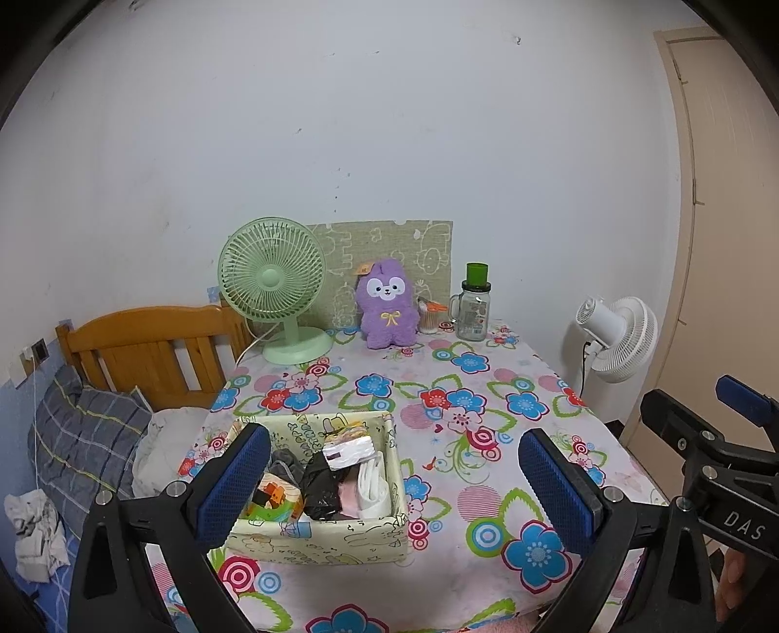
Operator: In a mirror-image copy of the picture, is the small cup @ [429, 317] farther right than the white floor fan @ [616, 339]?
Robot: Yes
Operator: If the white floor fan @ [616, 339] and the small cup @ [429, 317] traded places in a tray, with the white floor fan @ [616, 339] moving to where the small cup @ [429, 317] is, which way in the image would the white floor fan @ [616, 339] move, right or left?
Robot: Left
